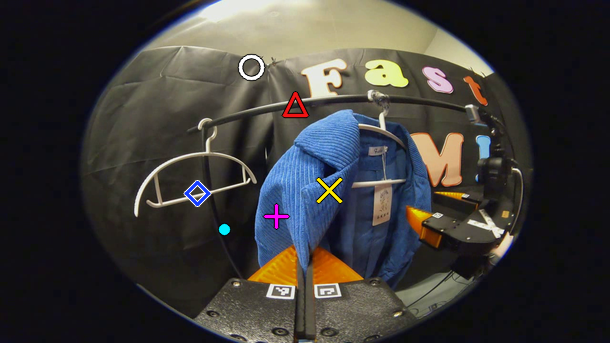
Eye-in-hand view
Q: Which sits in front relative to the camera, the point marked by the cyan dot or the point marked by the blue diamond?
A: point marked by the blue diamond
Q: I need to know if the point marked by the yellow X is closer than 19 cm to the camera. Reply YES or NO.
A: YES
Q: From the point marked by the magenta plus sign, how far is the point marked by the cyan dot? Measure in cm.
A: 53.1
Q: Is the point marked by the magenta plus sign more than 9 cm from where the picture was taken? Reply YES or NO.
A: YES
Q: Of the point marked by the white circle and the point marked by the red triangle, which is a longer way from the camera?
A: point marked by the white circle
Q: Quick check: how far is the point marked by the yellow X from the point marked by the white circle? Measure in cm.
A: 106.9
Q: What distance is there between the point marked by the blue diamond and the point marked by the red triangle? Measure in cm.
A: 48.1
